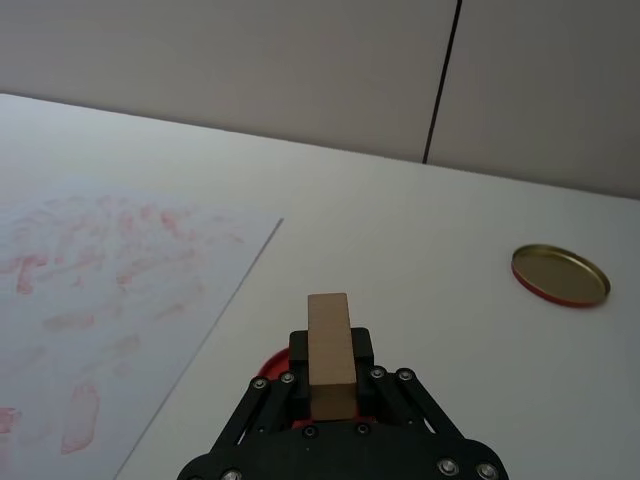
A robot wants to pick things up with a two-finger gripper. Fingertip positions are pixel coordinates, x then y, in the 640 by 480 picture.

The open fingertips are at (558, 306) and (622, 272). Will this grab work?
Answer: No

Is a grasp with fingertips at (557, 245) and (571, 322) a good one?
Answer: Yes

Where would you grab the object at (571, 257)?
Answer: [[499, 250], [622, 308]]

